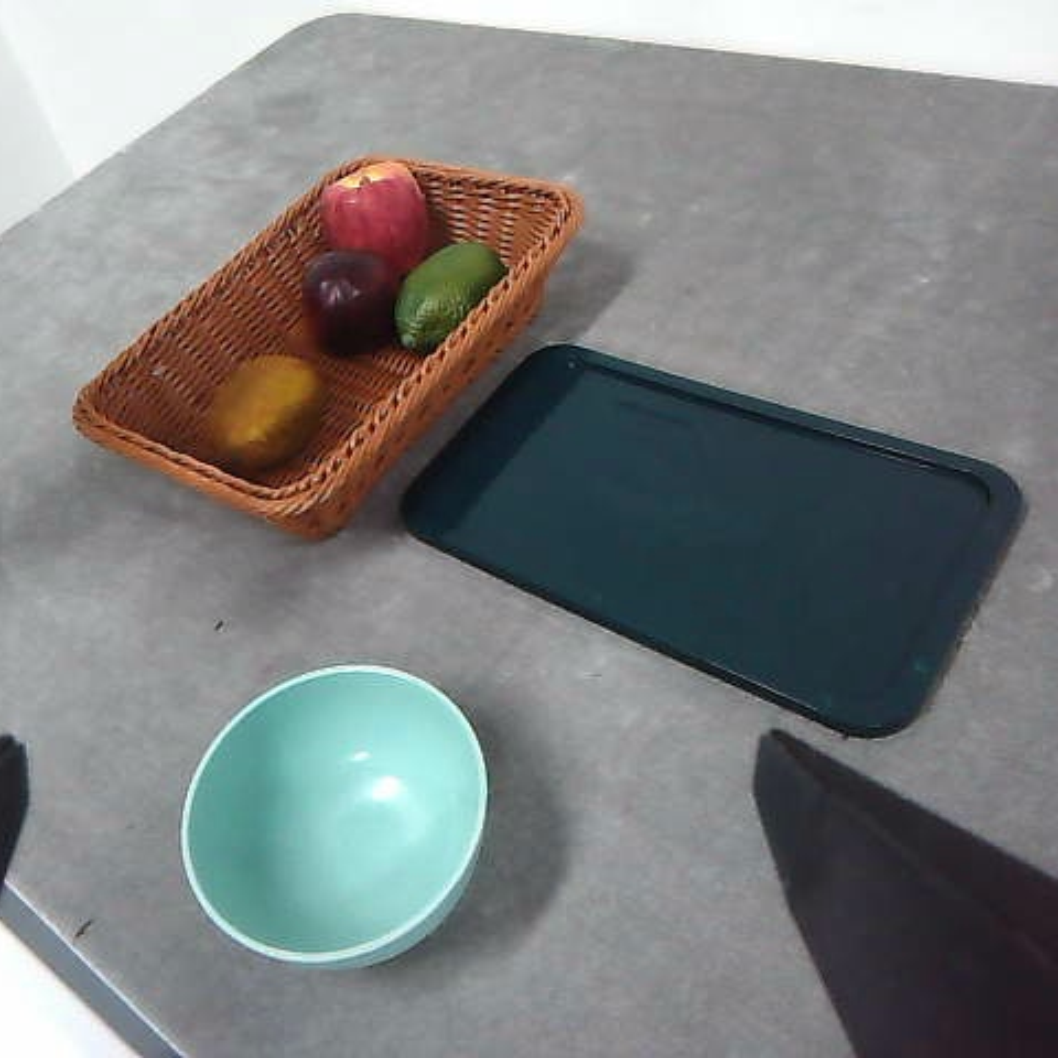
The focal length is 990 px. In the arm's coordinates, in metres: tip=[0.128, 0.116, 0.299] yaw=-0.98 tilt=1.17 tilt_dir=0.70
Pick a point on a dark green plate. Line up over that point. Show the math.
Dark green plate: at (805, 556)
Where the gripper would land: below the picture
Gap right in the picture ≈ 0.130 m
Gap up in the picture ≈ 0.253 m
Picture right, in the arm's axes = (cos(yaw), sin(yaw)) = (cos(-0.98), sin(-0.98)) = (0.557, -0.830)
Picture up, in the arm's axes = (-sin(yaw), cos(yaw)) = (0.830, 0.557)
Move = gap right × picture right + gap up × picture up = 0.130 × (0.557, -0.830) + 0.253 × (0.830, 0.557) = (0.282, 0.033) m
Target = tip + move = (0.128, 0.116) + (0.282, 0.033) = (0.410, 0.149) m
Length of the move = √(0.282² + 0.033²) = 0.284 m
Already lined up (within 0.02 m)? 0.284 ≥ 0.02, so no
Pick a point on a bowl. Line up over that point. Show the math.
Bowl: at (336, 799)
Where the gripper would land: below the picture
Gap right in the picture ≈ -0.091 m
Gap up in the picture ≈ 0.153 m
Picture right, in the arm's axes = (cos(yaw), sin(yaw)) = (cos(-0.98), sin(-0.98)) = (0.557, -0.830)
Picture up, in the arm's axes = (-sin(yaw), cos(yaw)) = (0.830, 0.557)
Move = gap right × picture right + gap up × picture up = -0.091 × (0.557, -0.830) + 0.153 × (0.830, 0.557) = (0.076, 0.161) m
Target = tip + move = (0.128, 0.116) + (0.076, 0.161) = (0.204, 0.277) m
Length of the move = √(0.076² + 0.161²) = 0.178 m
Already lined up (within 0.02 m)? 0.178 ≥ 0.02, so no
